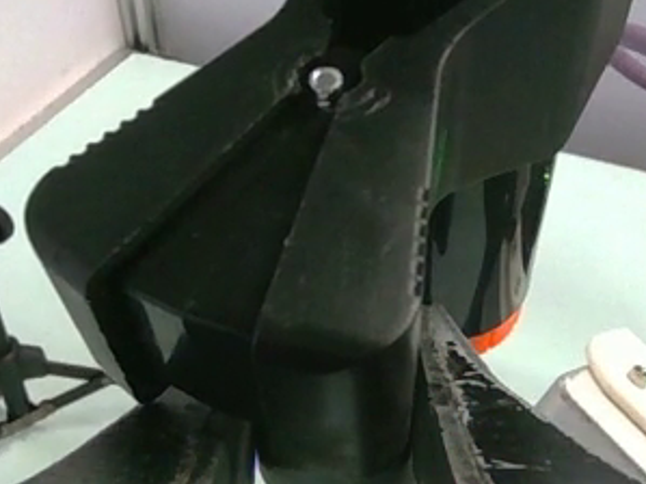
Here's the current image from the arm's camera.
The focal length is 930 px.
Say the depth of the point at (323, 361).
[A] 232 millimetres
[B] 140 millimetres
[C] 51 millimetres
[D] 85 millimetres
[D]
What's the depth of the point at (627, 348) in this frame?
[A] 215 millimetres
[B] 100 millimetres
[A]
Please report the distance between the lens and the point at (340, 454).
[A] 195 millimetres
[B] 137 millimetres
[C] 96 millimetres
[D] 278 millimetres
[C]
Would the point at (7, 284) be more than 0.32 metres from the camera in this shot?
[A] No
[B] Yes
[B]
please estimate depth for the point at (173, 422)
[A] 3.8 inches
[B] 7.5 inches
[A]
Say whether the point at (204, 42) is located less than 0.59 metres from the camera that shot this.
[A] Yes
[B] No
[B]
